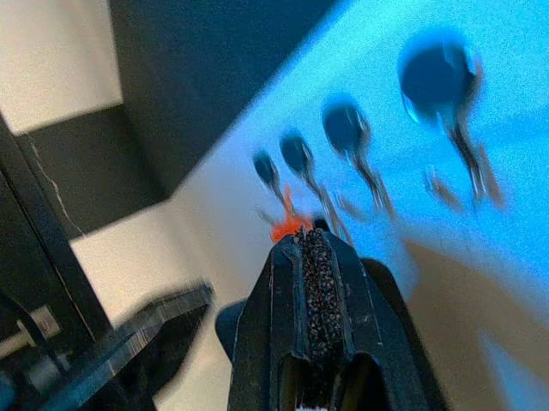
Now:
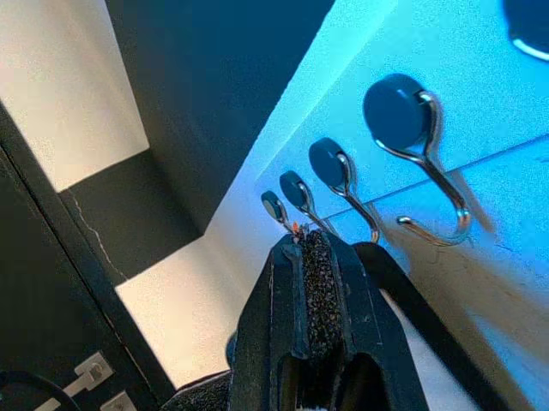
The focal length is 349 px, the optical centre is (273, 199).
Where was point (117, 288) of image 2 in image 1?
[72, 243]
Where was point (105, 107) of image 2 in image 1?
[75, 48]
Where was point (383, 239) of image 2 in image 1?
[383, 211]
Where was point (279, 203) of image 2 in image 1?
[272, 166]
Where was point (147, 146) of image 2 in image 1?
[120, 98]
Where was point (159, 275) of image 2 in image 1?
[118, 234]
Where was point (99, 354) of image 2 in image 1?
[46, 309]
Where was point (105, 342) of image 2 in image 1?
[55, 298]
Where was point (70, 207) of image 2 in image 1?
[27, 153]
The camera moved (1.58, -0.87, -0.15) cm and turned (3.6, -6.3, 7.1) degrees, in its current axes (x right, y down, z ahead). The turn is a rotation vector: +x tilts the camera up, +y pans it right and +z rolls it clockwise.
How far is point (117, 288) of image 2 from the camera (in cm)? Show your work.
In image 1: (72, 243)
Lens distortion: small
Corrected for the turn = (72, 243) rotated by (-3.6, 6.3, -7.1) degrees = (126, 284)
Disparity in x = 126 − 117 = 9 px, too small to triangulate
Estimated depth ≈ 57.9 cm
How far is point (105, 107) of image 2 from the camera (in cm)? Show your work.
In image 1: (75, 48)
Lens distortion: small
Corrected for the turn = (75, 48) rotated by (-3.6, 6.3, -7.1) degrees = (112, 102)
Disparity in x = 112 − 105 = 7 px, too small to triangulate
Estimated depth ≈ 63.2 cm
